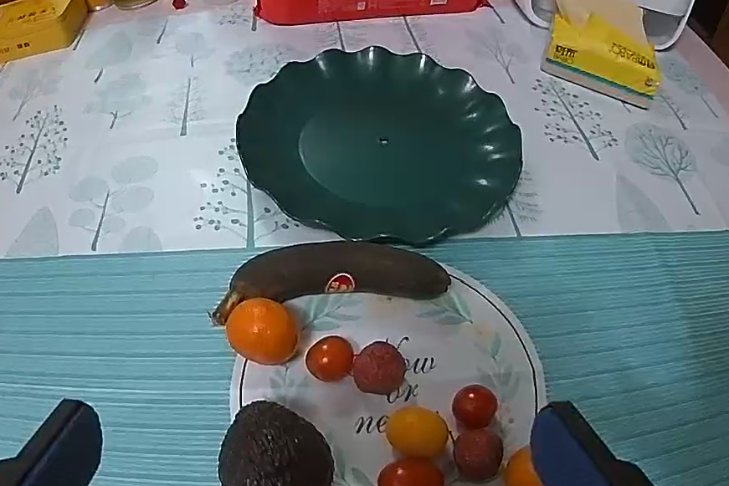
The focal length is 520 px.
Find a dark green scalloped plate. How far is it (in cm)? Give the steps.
Position in the image: (376, 144)
Opposite edges: (236, 130), (522, 158)
Apparent size = sqrt((522 - 236)^2 + (158 - 130)^2) = 287 px
Physical size: about 24.1 cm
Distance from the camera = focal length * physical size / apparent size = 520 * 24.1 / 287 = 43.7 cm
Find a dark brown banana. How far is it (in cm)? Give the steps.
Position in the image: (287, 272)
Opposite edges: (229, 288), (436, 262)
Apparent size = sqrt((436 - 229)^2 + (288 - 262)^2) = 209 px
Physical size: about 13.7 cm
Distance from the camera = focal length * physical size / apparent size = 520 * 13.7 / 209 = 34.1 cm
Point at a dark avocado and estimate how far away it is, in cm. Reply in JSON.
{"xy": [273, 453], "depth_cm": 23.9}
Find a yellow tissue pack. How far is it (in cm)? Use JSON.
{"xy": [598, 46], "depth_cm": 45.8}
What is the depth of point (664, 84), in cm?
50.9
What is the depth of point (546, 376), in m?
0.32
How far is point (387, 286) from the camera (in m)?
0.34
